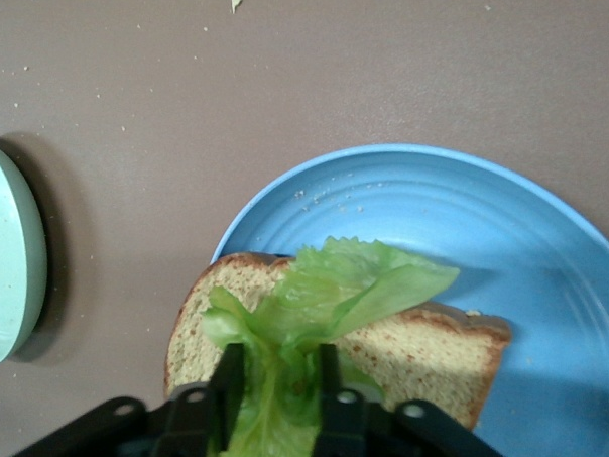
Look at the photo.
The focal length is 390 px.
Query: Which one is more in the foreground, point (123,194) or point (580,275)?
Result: Point (580,275)
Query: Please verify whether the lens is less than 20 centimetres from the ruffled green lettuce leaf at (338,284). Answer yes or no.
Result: Yes
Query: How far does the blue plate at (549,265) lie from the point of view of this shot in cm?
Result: About 14.6 centimetres
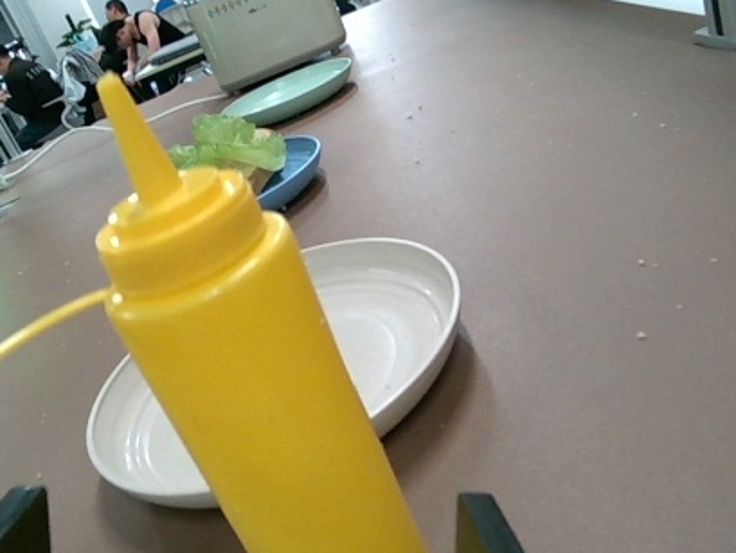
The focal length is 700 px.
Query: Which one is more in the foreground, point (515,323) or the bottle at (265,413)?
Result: The bottle at (265,413)
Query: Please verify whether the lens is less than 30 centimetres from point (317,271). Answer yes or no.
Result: No
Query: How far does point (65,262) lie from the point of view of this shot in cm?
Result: About 69.7 centimetres
